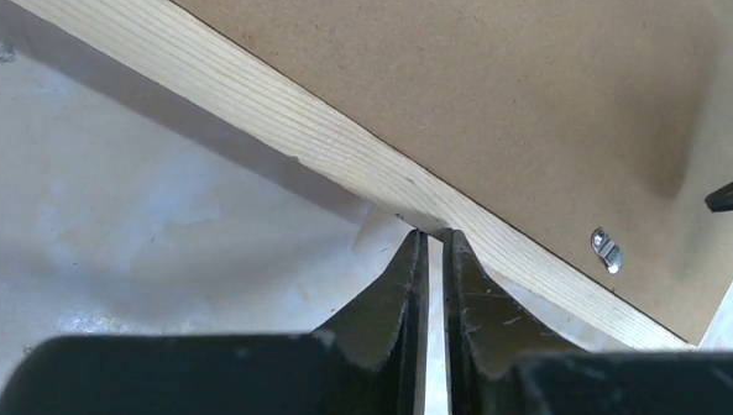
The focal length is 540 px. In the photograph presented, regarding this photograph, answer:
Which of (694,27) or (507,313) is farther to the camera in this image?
(694,27)

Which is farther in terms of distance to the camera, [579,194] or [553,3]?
[579,194]

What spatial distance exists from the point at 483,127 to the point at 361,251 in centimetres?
5.2

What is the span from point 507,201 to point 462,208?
0.017m

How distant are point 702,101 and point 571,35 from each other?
8.0 cm

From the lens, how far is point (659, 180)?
194 millimetres

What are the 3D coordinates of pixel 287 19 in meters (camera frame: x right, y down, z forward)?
(-0.017, -0.042, 0.119)

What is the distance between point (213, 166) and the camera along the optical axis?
0.135 meters

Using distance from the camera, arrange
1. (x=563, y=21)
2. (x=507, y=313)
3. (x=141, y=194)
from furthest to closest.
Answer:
(x=563, y=21) > (x=141, y=194) > (x=507, y=313)

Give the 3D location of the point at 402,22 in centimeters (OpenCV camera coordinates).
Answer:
(0.9, -4.6, 13.1)

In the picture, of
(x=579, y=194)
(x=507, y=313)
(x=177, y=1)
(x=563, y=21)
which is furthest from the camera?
(x=579, y=194)

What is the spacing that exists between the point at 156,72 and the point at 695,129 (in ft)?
0.626

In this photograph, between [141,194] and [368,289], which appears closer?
[368,289]

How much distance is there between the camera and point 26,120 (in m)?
0.116

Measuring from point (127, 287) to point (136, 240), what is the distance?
12 mm

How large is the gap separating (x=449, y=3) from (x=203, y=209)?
8.1cm

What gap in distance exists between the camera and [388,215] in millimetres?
164

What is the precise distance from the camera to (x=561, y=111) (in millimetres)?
162

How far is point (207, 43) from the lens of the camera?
0.114 meters

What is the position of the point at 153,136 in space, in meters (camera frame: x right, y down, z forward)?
(-0.048, -0.016, 0.127)

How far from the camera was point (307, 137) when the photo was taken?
0.128 meters

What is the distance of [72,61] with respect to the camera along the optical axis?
0.116 m

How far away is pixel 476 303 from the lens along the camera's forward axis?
0.092 m
